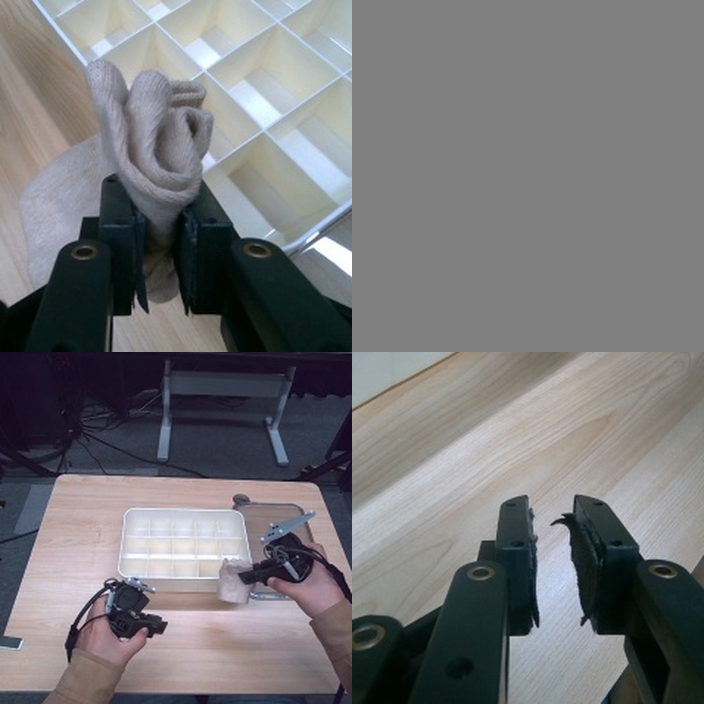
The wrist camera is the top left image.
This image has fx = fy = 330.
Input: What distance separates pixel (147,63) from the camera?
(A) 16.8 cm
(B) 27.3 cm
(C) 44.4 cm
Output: (B) 27.3 cm
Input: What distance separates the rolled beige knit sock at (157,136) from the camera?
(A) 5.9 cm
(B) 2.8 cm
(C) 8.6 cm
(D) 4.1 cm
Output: (C) 8.6 cm
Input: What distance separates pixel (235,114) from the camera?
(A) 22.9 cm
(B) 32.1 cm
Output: (A) 22.9 cm
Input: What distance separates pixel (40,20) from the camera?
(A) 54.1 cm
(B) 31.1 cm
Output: (B) 31.1 cm
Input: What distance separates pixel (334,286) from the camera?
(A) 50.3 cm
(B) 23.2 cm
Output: (B) 23.2 cm
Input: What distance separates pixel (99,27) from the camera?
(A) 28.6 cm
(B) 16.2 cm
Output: (A) 28.6 cm
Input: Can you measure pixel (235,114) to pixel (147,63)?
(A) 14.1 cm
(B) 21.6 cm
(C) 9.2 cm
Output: (C) 9.2 cm
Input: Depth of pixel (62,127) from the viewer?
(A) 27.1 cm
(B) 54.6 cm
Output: (A) 27.1 cm
